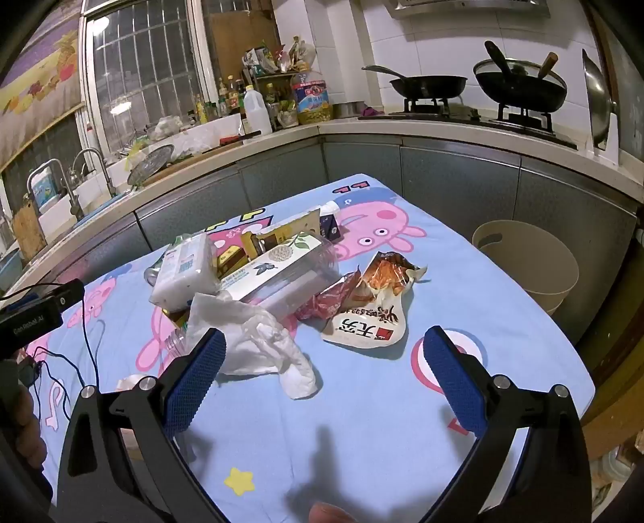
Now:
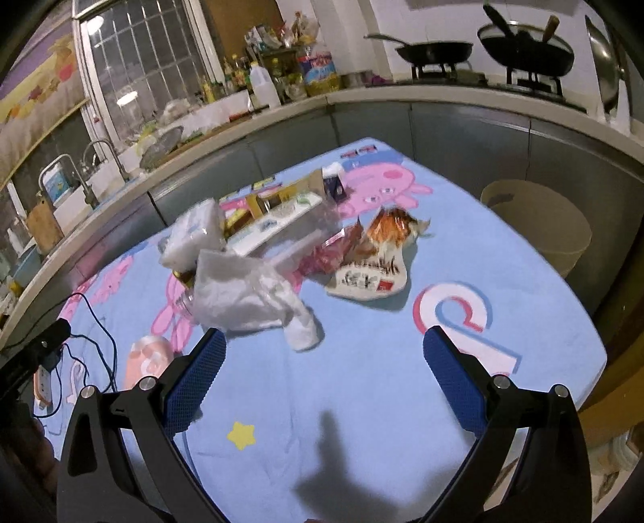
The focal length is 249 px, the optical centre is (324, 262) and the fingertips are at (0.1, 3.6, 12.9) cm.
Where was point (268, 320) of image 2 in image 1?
[263, 366]
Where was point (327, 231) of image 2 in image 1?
[321, 273]
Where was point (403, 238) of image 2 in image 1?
[400, 285]
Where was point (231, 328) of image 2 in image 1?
[225, 372]
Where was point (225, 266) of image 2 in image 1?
[221, 311]
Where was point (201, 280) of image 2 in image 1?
[194, 323]
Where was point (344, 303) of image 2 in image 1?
[342, 350]
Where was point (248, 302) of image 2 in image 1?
[243, 348]
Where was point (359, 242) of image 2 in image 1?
[356, 288]
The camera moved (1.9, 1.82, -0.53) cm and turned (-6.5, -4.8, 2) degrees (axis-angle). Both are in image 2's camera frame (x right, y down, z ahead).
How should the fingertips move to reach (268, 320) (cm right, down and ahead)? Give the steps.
Same point in image 1: (263, 366)
Lens distortion: too large to triangulate
Estimated depth ~ 23.2 cm
Right of the camera ~ -5.4 cm
Down from the camera ~ 5.6 cm
From the fingertips = (right, down, depth) - fingertips = (-5.4, 5.6, 23.2) - (0.1, 3.6, 12.9) = (-5.5, 2.0, 10.3) cm
Would closing now pinch that exact spot? no
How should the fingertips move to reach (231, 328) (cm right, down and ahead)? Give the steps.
Same point in image 1: (225, 372)
Lens distortion: too large to triangulate
Estimated depth ~ 22.8 cm
Right of the camera ~ -9.1 cm
Down from the camera ~ 6.4 cm
From the fingertips = (right, down, depth) - fingertips = (-9.1, 6.4, 22.8) - (0.1, 3.6, 12.9) = (-9.2, 2.8, 9.9) cm
Would closing now pinch that exact spot? no
